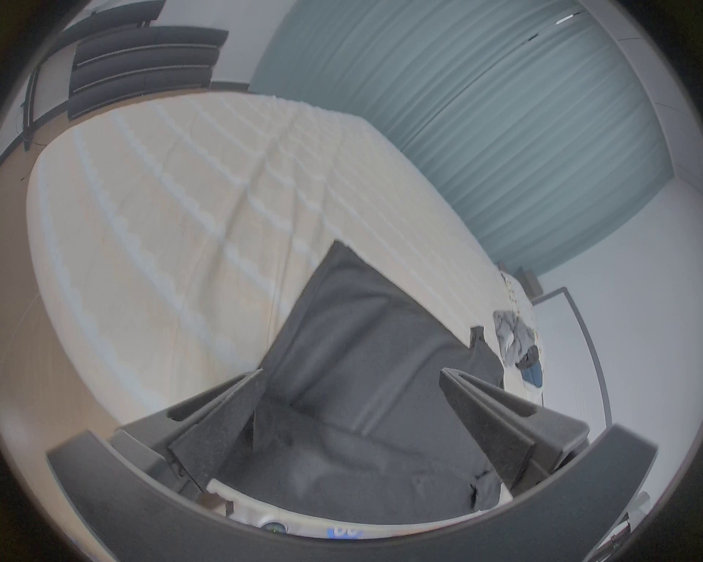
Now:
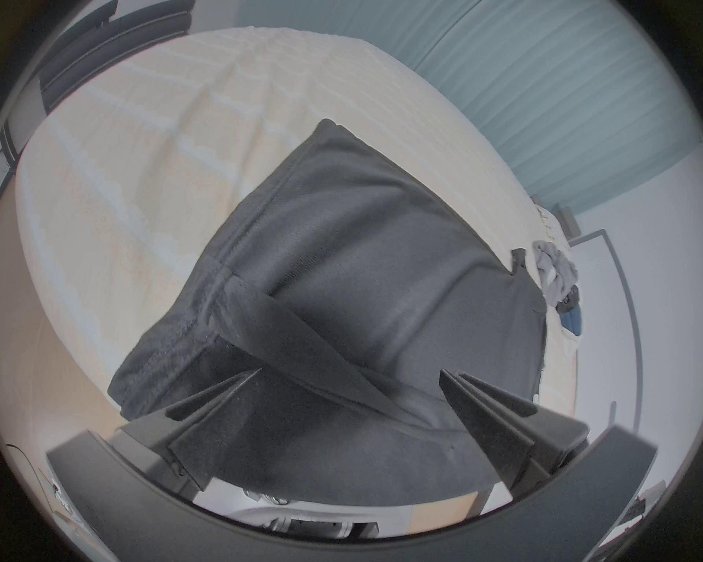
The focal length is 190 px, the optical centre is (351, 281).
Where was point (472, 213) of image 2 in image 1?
[439, 302]
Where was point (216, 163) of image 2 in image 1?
[260, 278]
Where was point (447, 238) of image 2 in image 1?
[417, 332]
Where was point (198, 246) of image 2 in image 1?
[254, 350]
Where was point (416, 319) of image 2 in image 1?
[393, 395]
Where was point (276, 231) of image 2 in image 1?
[308, 341]
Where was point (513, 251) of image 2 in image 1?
[472, 329]
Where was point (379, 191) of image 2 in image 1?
[371, 303]
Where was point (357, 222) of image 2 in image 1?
[358, 331]
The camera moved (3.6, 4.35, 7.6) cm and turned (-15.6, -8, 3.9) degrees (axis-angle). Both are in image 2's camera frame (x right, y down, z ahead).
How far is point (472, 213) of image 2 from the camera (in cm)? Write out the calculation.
Same point in image 1: (439, 302)
Lens distortion: too large to triangulate
Estimated depth: about 27.7 cm
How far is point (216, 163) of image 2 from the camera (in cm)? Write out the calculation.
Same point in image 1: (260, 278)
Lens distortion: too large to triangulate
Estimated depth: about 11.4 cm
